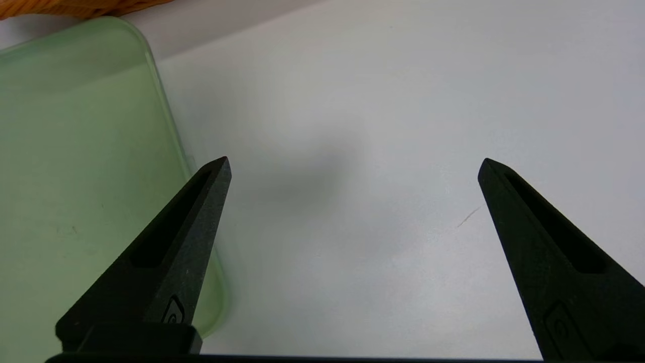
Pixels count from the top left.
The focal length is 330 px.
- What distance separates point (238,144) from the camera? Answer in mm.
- about 267 mm
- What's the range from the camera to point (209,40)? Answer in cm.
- about 27.1 cm
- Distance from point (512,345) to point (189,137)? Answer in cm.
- about 30.4 cm
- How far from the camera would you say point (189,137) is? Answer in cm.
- about 26.8 cm
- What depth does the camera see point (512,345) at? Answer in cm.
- about 25.1 cm
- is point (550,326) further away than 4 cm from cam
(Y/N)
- Y
